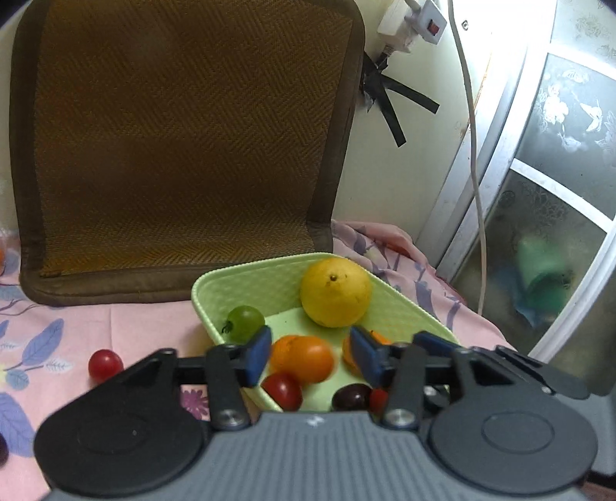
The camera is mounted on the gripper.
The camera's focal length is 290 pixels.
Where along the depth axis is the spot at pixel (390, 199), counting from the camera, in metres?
0.449

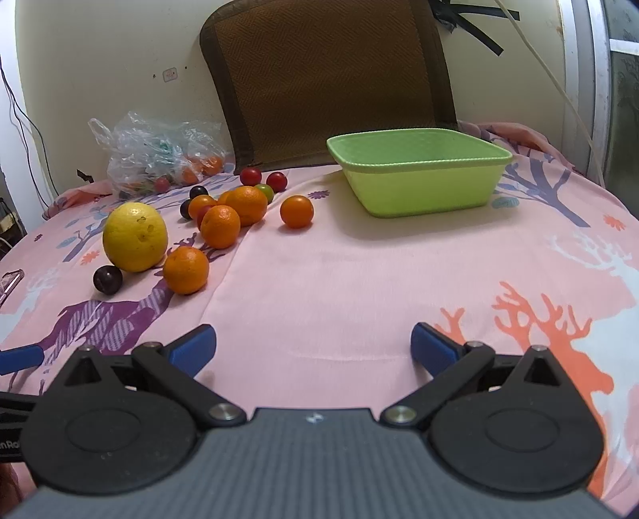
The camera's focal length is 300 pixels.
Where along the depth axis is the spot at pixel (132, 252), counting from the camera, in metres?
0.226

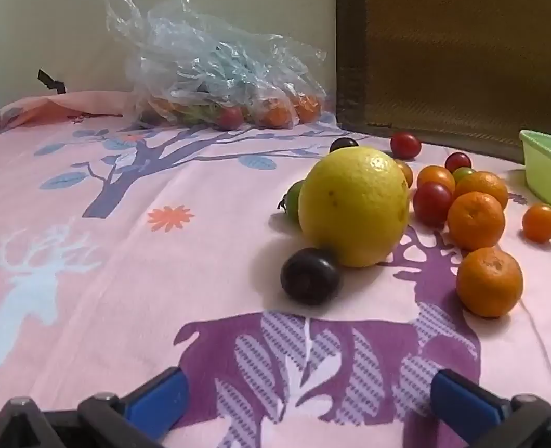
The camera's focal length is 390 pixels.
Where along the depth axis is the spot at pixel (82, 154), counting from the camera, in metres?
0.369

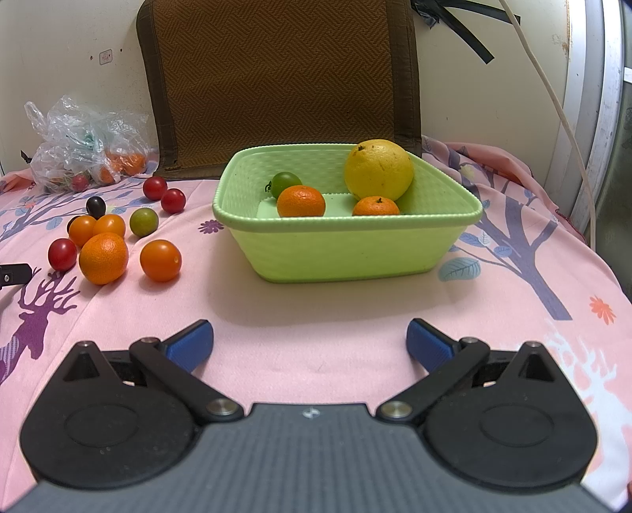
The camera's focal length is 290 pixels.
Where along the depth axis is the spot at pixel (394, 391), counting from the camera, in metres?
0.123

